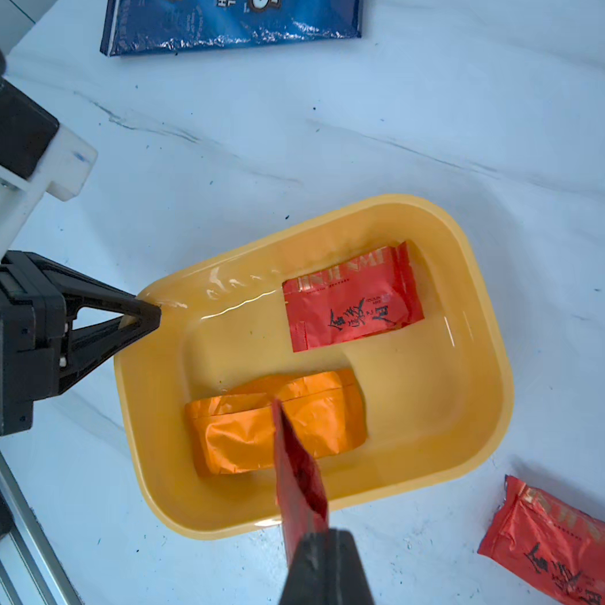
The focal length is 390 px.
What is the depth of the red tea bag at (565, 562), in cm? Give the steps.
Physical span: about 5.3 cm
Edge pixels: (548, 594), (590, 517)
Apparent span = sqrt((590 - 548)^2 + (594 - 517)^2) = 88 px
Distance = focal length * physical span / apparent span = 390 * 5.3 / 88 = 23.5 cm
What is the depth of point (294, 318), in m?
0.300
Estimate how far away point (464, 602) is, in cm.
27.3
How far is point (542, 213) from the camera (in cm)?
28.5
